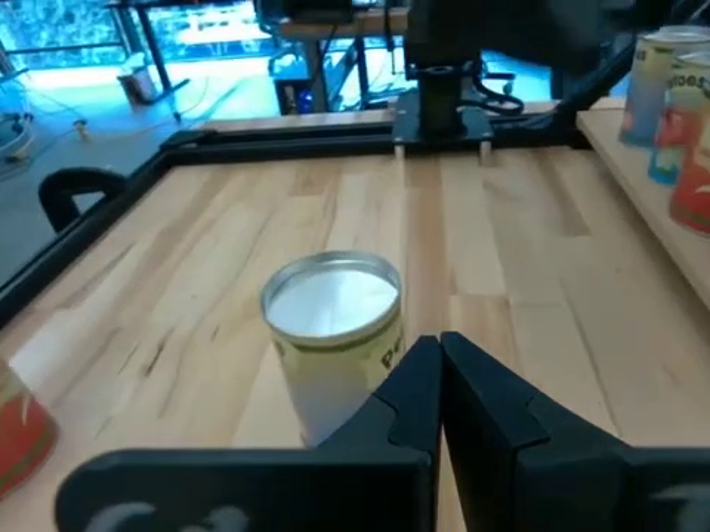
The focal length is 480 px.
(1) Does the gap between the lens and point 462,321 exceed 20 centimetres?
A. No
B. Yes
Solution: B. Yes
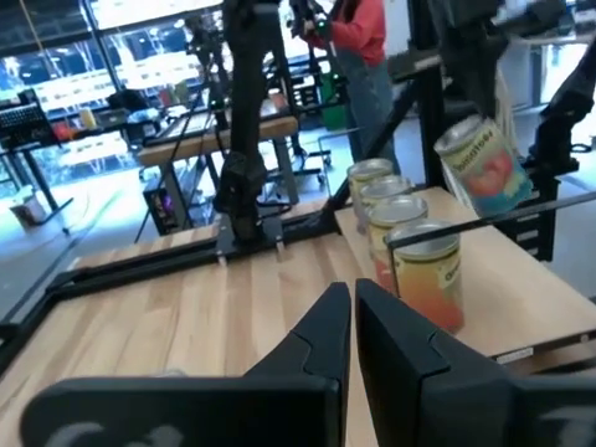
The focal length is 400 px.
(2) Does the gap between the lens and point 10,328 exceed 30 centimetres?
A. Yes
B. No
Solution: A. Yes
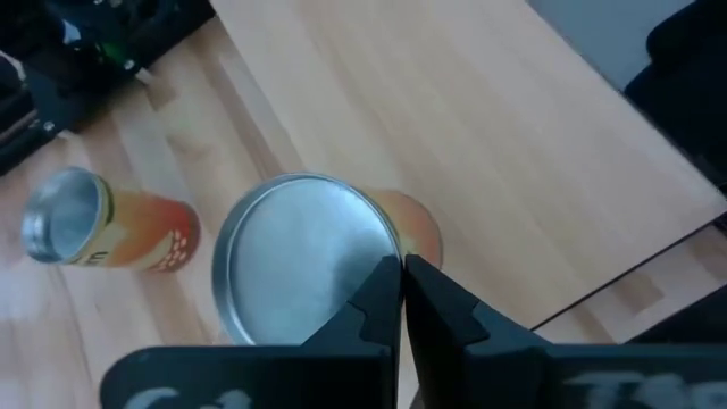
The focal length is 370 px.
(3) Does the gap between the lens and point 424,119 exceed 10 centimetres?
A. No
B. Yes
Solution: B. Yes
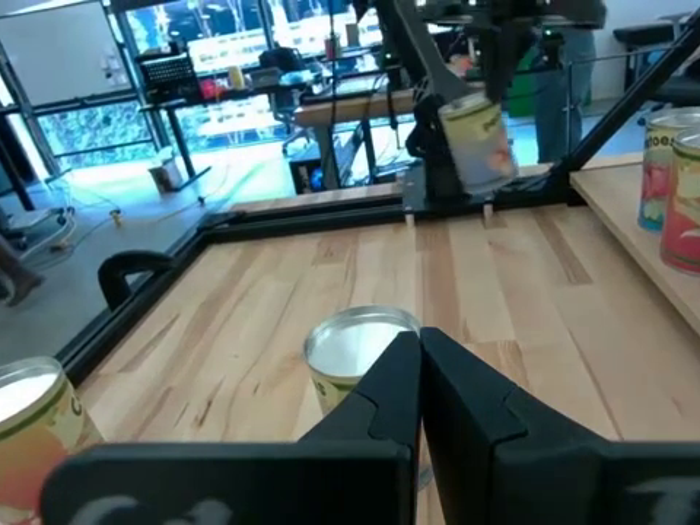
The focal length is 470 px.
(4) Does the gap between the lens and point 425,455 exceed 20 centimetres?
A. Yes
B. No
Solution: A. Yes
